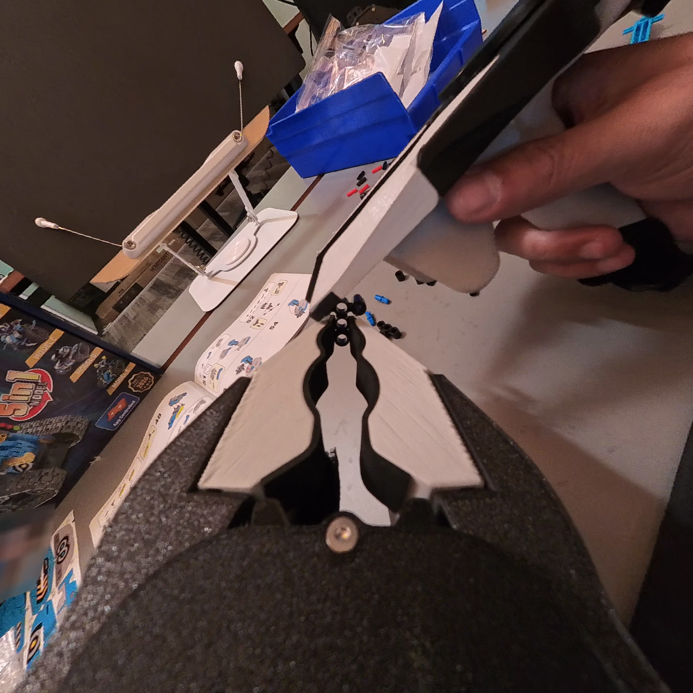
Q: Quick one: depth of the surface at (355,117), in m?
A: 0.391 meters.
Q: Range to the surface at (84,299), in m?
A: 3.562 meters.
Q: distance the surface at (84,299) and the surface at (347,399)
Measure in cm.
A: 466.4 centimeters.
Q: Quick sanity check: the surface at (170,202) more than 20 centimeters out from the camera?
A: Yes.
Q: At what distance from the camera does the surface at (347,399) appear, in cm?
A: 23.8 centimeters.
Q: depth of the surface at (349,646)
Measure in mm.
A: 40 millimeters.
